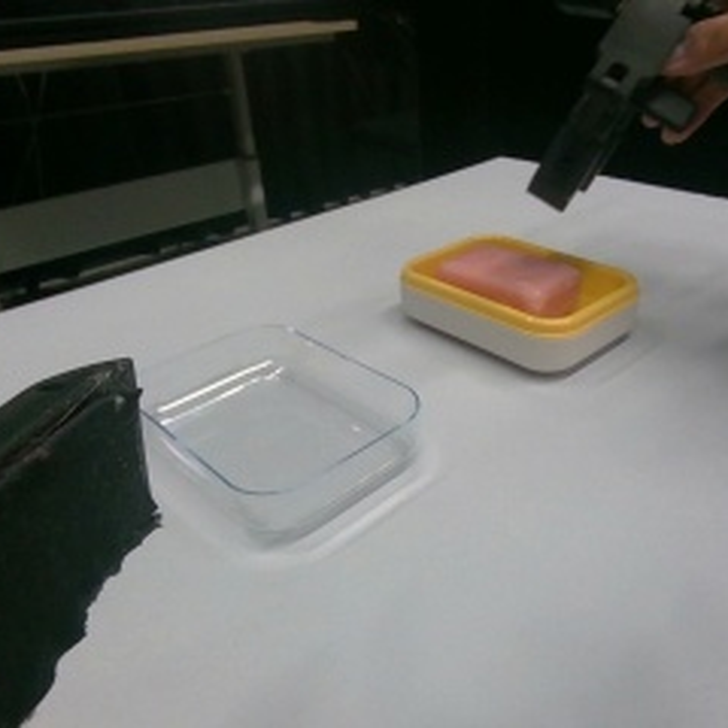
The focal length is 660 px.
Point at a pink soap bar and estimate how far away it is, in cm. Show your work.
Position in the image: (529, 280)
Edges: (443, 263), (579, 295)
Size in the image = √((579 − 443)² + (295 − 263)²) = 140 px
Real size ≈ 8.4 cm
Depth = focal length × real size ÷ size in the image = 660 × 8.4 ÷ 140 = 39.6 cm
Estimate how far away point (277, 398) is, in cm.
35.8
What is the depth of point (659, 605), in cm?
23.2
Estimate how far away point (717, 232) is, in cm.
55.0
